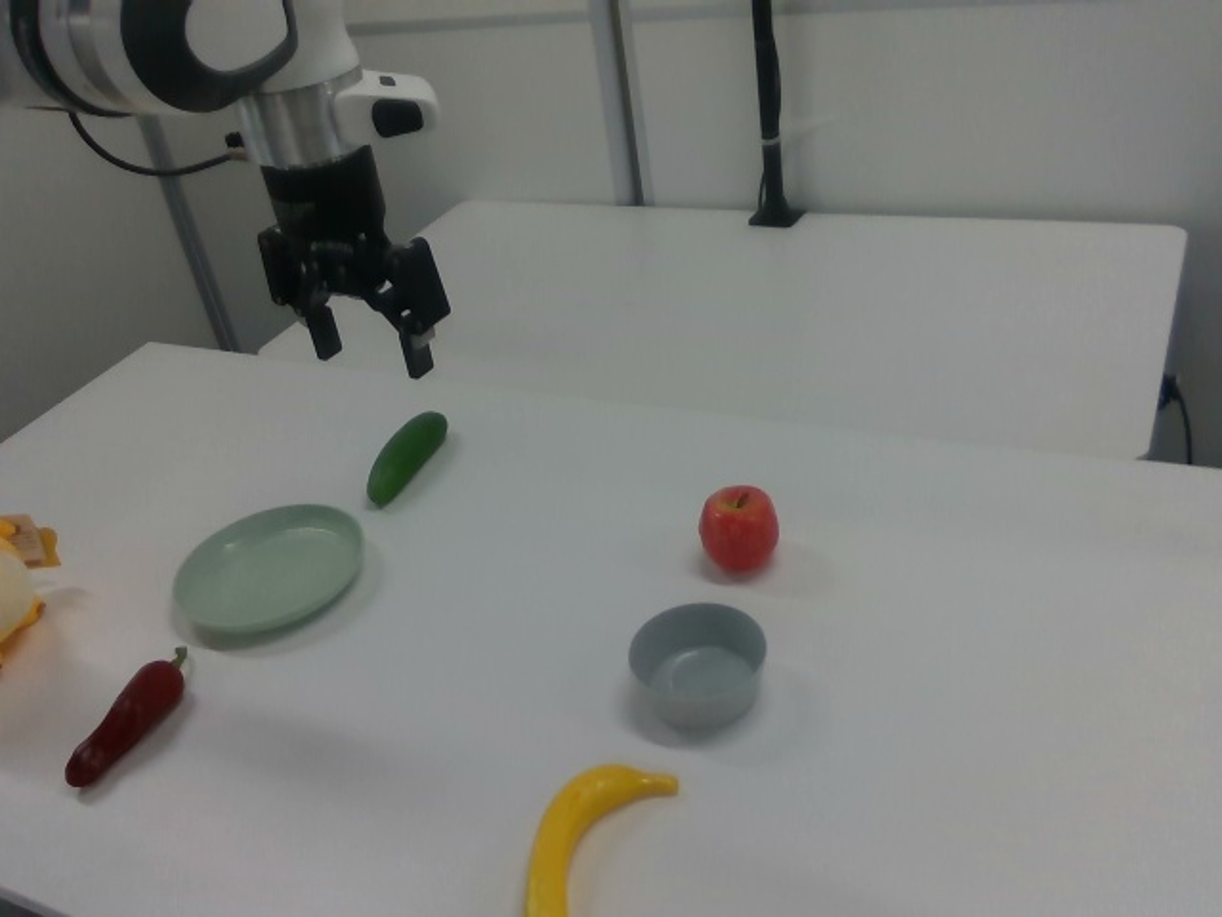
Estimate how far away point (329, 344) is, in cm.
89.0
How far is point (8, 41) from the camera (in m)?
0.664
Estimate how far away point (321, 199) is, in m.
0.766
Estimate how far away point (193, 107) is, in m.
0.657
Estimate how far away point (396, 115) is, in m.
0.754
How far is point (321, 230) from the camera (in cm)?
77.6
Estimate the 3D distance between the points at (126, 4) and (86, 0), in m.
0.030
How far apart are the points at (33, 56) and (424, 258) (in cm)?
26.0
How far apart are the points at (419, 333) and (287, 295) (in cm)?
12.0
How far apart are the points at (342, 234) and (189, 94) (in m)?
0.153
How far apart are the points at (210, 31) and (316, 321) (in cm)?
27.2
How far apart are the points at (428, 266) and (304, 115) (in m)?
0.128
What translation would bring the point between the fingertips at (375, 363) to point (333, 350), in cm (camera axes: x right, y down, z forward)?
-3.7, -1.2, 2.1
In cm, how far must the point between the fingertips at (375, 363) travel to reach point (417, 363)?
5.2
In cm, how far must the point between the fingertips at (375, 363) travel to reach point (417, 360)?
5.4
